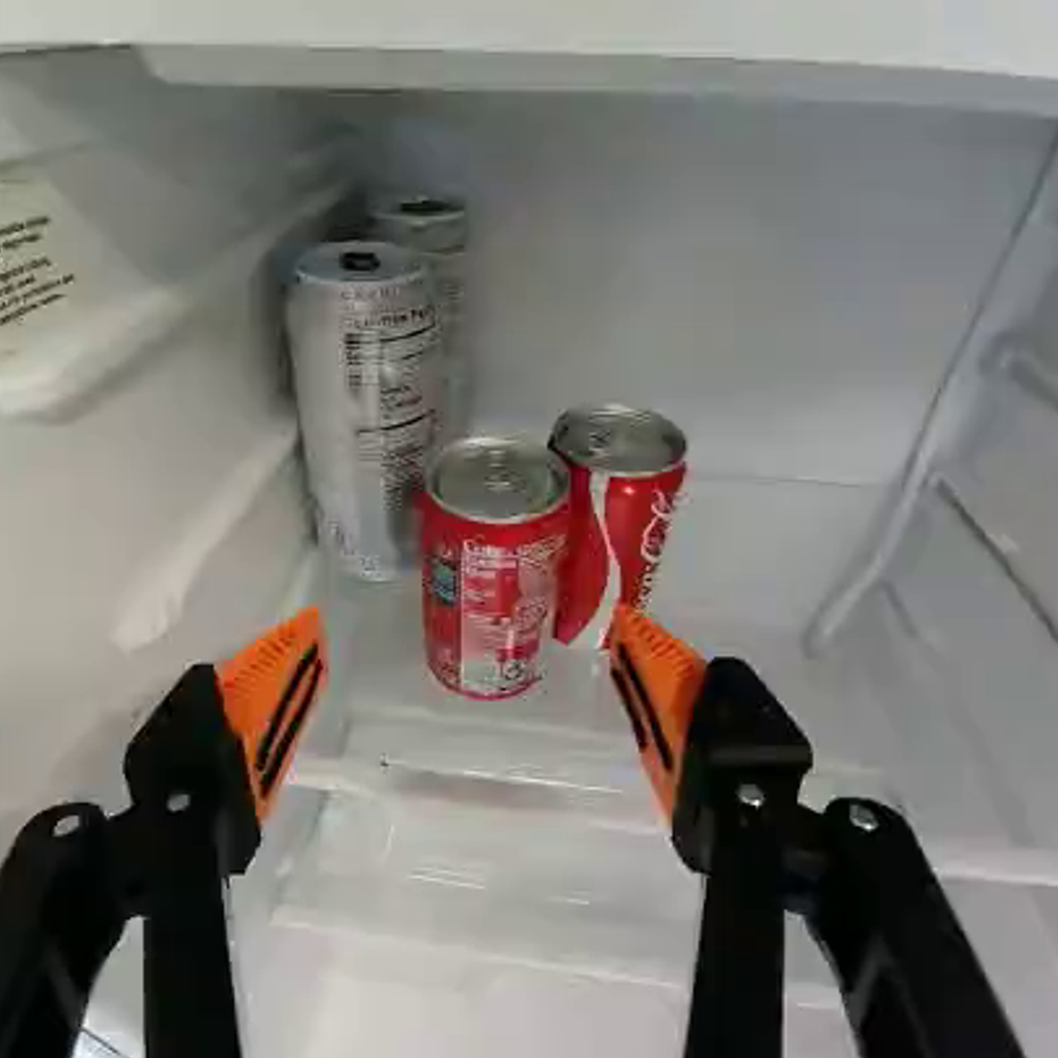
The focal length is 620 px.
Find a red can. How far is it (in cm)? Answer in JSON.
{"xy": [499, 493], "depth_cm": 23.3}
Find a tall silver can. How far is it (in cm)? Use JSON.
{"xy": [366, 337], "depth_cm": 25.1}
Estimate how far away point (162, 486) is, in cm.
21.1
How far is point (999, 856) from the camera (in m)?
0.228
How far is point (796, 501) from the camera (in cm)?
44.2
